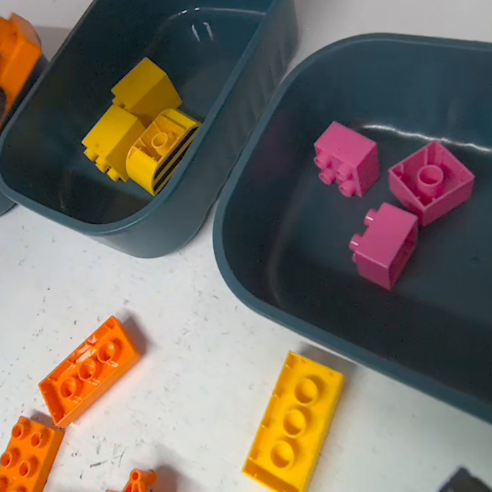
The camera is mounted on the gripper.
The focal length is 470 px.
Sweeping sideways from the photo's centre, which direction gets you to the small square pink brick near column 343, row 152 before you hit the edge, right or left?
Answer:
Right.
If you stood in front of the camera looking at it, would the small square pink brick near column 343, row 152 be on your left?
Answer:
Yes.
